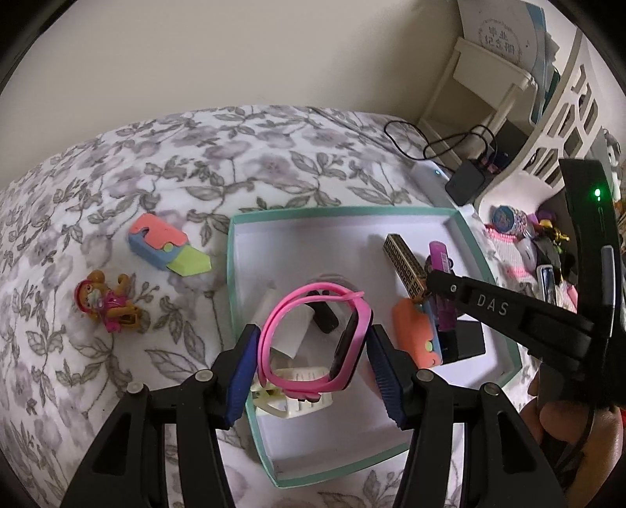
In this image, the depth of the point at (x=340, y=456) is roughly 155 mm.
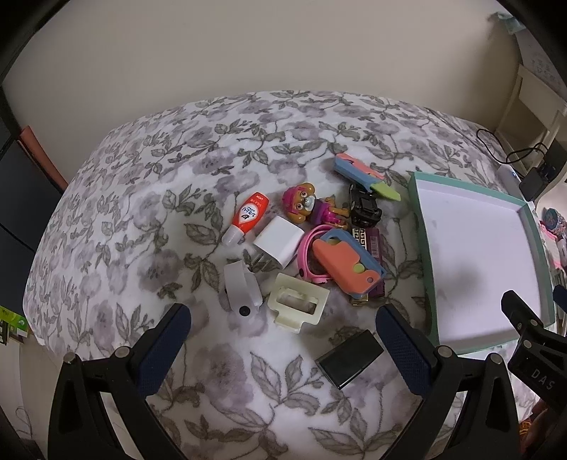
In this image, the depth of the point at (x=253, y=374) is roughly 186 mm.
